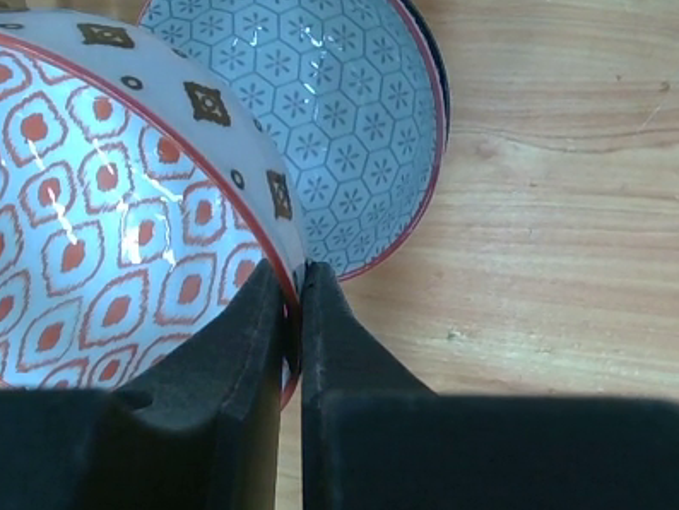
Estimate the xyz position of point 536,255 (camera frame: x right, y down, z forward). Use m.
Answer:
(0.086, 0.000, 0.294)

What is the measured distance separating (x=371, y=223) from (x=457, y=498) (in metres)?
0.206

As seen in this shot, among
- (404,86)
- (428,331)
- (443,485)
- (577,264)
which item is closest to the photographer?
(443,485)

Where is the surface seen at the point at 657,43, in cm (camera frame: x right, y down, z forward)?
(12.4, -8.3, 25.5)

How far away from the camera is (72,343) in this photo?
17.9 cm

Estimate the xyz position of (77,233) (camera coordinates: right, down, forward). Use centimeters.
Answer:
(-7.0, -0.6, 17.6)

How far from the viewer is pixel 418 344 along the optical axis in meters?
0.319

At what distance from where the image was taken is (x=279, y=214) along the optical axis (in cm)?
12.9

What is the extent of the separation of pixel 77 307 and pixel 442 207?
165 millimetres

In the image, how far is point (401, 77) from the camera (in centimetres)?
23.3

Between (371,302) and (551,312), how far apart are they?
8.1cm

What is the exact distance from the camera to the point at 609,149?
27.2 centimetres

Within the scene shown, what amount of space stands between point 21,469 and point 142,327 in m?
0.149

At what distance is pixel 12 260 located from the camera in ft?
0.577

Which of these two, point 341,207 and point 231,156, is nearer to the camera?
point 231,156

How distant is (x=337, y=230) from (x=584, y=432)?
21.6 centimetres

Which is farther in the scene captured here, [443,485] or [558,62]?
[558,62]

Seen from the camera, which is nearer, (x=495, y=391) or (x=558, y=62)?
(x=558, y=62)

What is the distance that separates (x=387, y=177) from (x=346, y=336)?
0.494ft

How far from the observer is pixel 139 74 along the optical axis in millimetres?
116

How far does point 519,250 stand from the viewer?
0.294 m

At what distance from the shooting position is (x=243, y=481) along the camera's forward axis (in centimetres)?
6.5

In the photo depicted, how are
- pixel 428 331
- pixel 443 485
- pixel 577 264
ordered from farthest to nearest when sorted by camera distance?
1. pixel 428 331
2. pixel 577 264
3. pixel 443 485
